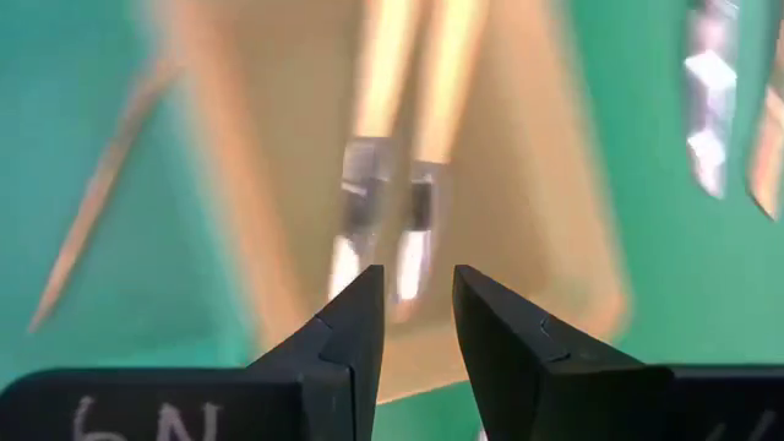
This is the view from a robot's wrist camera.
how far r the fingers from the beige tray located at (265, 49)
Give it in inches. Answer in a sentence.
The gap from the gripper tips to the beige tray is around 8.1 in.

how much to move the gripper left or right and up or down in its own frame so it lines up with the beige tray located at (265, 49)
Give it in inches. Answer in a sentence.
The sideways and vertical offset from the gripper's axis to the beige tray located at (265, 49) is 3.6 in to the left and 2.7 in up.

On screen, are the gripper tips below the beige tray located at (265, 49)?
Yes.

